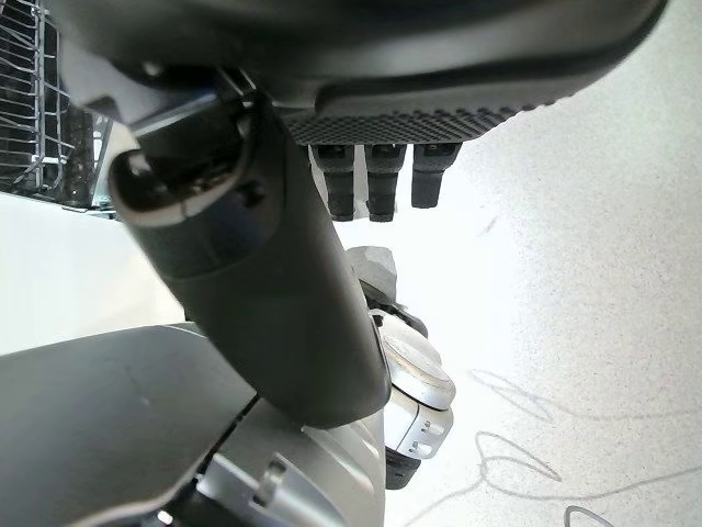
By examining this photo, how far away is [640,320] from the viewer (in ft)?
2.22

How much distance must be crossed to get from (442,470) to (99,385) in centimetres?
76.9

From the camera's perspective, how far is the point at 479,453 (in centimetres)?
69.0

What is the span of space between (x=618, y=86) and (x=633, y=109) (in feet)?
0.20

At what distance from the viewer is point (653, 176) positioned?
69.8 cm

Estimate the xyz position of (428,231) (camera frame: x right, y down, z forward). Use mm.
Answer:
(172, -98, 741)

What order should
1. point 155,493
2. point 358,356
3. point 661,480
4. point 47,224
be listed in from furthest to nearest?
point 661,480
point 47,224
point 358,356
point 155,493

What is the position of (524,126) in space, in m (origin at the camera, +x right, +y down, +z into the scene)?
(0.386, -0.329, 0.742)

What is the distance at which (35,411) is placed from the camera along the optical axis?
0.07 m

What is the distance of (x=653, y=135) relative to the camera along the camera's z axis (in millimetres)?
706

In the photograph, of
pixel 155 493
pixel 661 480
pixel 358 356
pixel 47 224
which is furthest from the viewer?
pixel 661 480

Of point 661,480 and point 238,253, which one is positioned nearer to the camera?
point 238,253

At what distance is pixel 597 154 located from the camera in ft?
2.35

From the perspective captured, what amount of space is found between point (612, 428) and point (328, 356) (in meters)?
0.84

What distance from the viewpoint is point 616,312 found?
2.239 feet

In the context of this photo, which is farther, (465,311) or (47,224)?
(465,311)

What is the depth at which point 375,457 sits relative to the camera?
5.83 inches

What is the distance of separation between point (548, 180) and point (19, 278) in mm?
907

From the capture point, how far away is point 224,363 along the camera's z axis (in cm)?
11.3

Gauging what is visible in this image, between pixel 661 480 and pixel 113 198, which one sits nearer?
pixel 113 198

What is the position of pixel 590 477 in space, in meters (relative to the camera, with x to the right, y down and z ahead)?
(0.478, 0.404, 0.664)

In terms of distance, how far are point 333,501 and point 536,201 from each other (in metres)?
0.77

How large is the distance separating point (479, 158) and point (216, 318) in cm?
79.6
